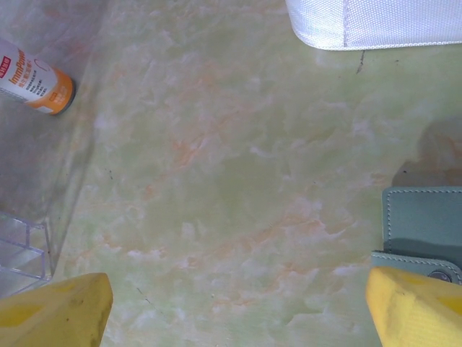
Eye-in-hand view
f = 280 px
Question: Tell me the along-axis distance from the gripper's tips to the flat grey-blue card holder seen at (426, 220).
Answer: Approx. 0.065 m

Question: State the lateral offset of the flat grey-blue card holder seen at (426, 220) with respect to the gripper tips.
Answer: Right: 0.109 m

